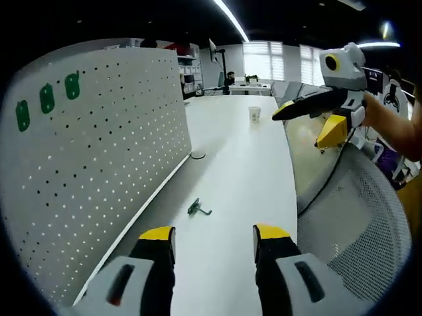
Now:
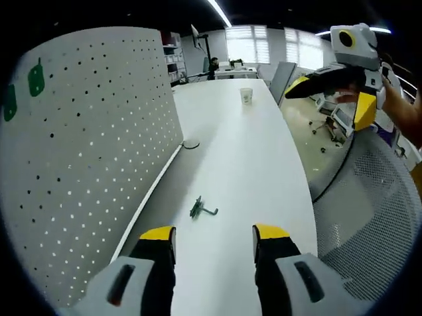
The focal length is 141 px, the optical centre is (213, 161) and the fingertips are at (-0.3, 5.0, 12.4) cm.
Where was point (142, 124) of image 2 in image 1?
[156, 134]
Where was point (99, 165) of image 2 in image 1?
[109, 169]
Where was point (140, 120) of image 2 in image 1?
[154, 131]
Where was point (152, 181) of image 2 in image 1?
[158, 185]
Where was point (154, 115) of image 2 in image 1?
[167, 127]
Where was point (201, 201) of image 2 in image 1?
[199, 203]
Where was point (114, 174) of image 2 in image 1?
[121, 178]
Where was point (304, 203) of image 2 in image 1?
[290, 215]
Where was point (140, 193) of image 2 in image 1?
[143, 197]
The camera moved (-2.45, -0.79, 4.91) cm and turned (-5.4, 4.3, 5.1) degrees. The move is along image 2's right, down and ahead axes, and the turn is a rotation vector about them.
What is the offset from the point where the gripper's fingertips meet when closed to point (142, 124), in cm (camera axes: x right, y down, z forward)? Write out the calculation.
Match in image 1: (156, 134)
Lens distortion: too large to triangulate
Depth by eye ≈ 26.2 cm
Right of the camera ≈ -14.7 cm
Down from the camera ≈ -7.8 cm
From the fingertips = (right, down, depth) - fingertips = (-14.7, -7.8, 26.2) - (-0.3, 5.0, 12.4) = (-14.4, -12.8, 13.8) cm
Would closing now pinch that exact spot? no
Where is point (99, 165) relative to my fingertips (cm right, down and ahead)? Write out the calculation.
Match in image 1: (109, 169)
Lens distortion: too large to triangulate
Depth by eye ≈ 16.6 cm
Right of the camera ≈ -17.8 cm
Down from the camera ≈ 0.6 cm
From the fingertips = (right, down, depth) - fingertips = (-17.8, 0.6, 16.6) - (-0.3, 5.0, 12.4) = (-17.5, -4.4, 4.2) cm
Would closing now pinch that exact spot? no
